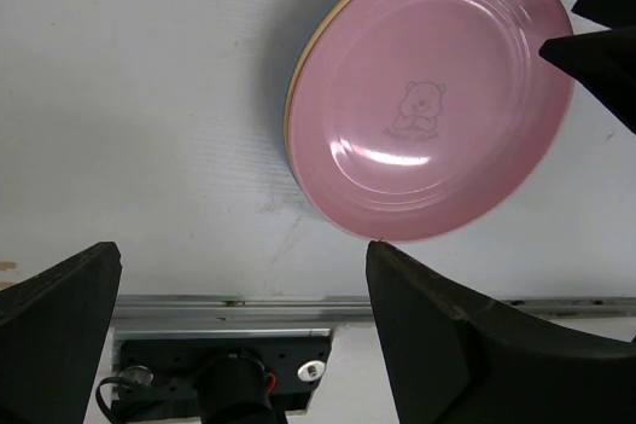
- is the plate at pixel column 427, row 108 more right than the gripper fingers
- yep
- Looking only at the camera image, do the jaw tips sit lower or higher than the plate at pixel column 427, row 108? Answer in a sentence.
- The jaw tips are lower in the camera image.
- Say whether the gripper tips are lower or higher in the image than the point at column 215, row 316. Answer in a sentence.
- In the image, the gripper tips appear higher than the point at column 215, row 316.
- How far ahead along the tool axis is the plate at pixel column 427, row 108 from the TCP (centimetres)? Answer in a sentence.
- Moving straight along its axis, the tool tip reaches the level of the plate at pixel column 427, row 108 after 18 centimetres.
